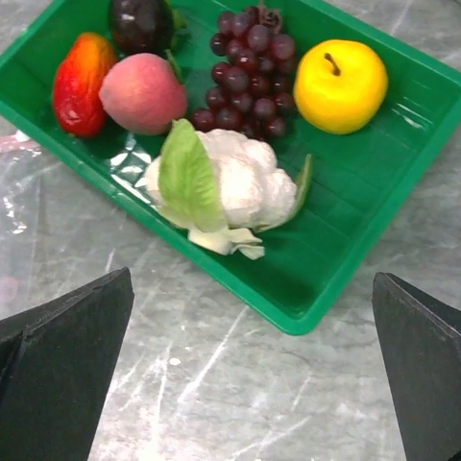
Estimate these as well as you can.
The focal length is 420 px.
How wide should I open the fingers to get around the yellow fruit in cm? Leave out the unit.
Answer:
7.4
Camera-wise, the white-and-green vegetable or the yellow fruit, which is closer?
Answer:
white-and-green vegetable
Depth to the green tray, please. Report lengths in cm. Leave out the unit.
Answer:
37.8
